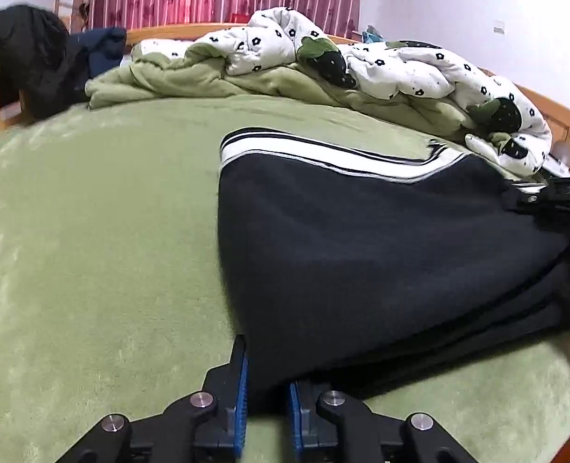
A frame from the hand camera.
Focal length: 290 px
deeper object, the spot at (x=188, y=237) vs the spot at (x=258, y=113) ... spot at (x=258, y=113)
the spot at (x=130, y=286) or the spot at (x=226, y=205) nearer camera ... spot at (x=130, y=286)
the spot at (x=344, y=37) or the spot at (x=20, y=251) farther away ... spot at (x=344, y=37)
distance from camera to the spot at (x=298, y=444) (centimeters) ... 5.8
the spot at (x=226, y=205) / the spot at (x=344, y=37) distance (centimeters) ... 269.4
